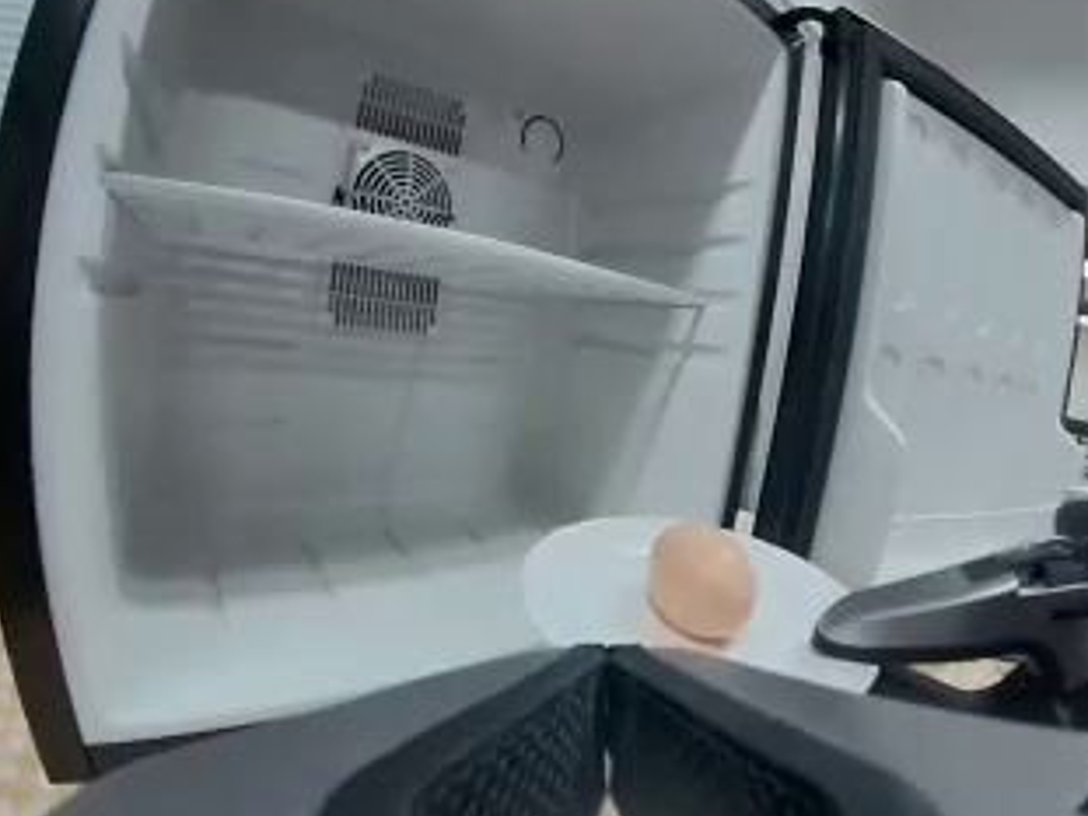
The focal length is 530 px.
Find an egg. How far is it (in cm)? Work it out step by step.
Position in the image: (701, 572)
Opposite edges: (653, 571), (752, 595)
Size in pixels = sqrt((752 - 653)^2 + (595 - 571)^2) = 102 px
Actual size: about 4.1 cm
Distance = focal length * actual size / size in pixels = 530 * 4.1 / 102 = 21.3 cm
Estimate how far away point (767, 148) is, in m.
0.345
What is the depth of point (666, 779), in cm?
8.4
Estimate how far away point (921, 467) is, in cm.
38.8
